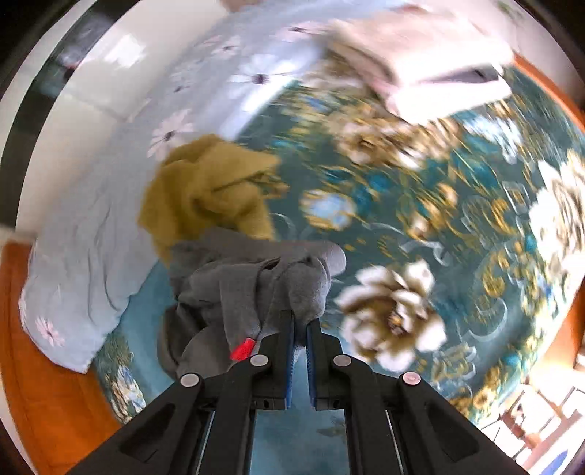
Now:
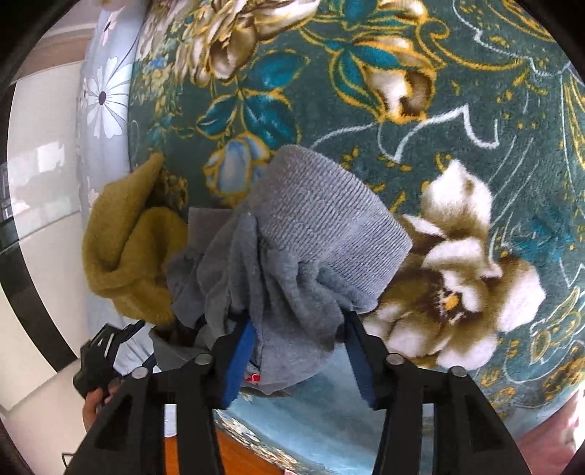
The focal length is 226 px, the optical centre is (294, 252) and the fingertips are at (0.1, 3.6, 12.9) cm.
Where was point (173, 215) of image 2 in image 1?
[261, 199]
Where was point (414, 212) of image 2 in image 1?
[397, 271]
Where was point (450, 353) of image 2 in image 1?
[385, 353]
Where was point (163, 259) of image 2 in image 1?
[241, 216]
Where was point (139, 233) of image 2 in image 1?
[238, 193]
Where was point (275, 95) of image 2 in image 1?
[371, 191]
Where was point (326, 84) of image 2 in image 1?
[393, 204]
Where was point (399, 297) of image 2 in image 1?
[373, 307]
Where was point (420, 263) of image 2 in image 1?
[389, 294]
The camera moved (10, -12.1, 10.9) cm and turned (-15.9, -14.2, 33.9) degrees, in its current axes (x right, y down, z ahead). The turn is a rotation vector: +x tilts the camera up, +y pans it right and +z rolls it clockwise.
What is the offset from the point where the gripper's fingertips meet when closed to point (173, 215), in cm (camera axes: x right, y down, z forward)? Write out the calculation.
Match in image 1: (261, 199)
Lens distortion: too large to triangulate
Depth by eye ≈ 24.0 cm
Right of the camera ≈ -14.5 cm
Down from the camera ≈ -4.5 cm
Offset = (right, down, depth) − fingertips = (-14.5, -4.5, 24.0) − (0.1, 3.6, 12.9) = (-14.6, -8.1, 11.1) cm
Between the fingers? no
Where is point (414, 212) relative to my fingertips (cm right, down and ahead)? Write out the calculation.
Match in image 1: (397, 271)
Lens distortion: large, but it mostly cancels out here
With the camera's turn undone = (397, 271) rotated by (15.9, 14.2, -33.9) degrees = (451, 115)
Shift in y = 115 − 212 = -97 px
Pixels from centre = 115 − 252 = -137 px
Depth = (focal length × move down − pixels from centre × move ahead) / shift = (226 × (-12.1) − (-137) × 10.9) / (-97) = (-2734.6 − (-1493.3)) / (-97) = -1241.3 / (-97) = 12.8 cm
Right of the camera ≈ 7.7 cm
Down from the camera ≈ -2.6 cm
Offset = (right, down, depth) − fingertips = (7.7, -2.6, 12.8) − (0.1, 3.6, 12.9) = (7.6, -6.2, -0.1) cm
Between the fingers? no
